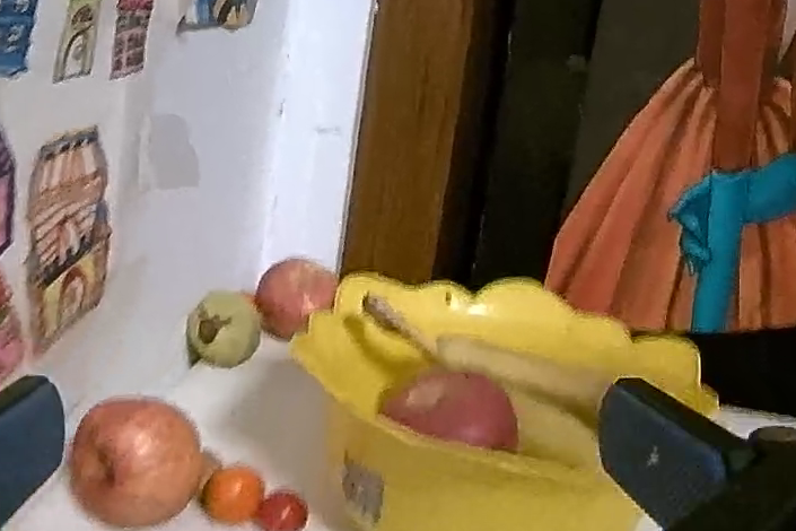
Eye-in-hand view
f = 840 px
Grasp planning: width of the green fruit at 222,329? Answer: My estimate is 5.3 centimetres.
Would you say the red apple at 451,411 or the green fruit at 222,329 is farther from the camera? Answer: I think the green fruit.
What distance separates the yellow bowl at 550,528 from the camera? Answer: It's 32.8 centimetres away.
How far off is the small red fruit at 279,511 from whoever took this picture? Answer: 39.4 centimetres, roughly.
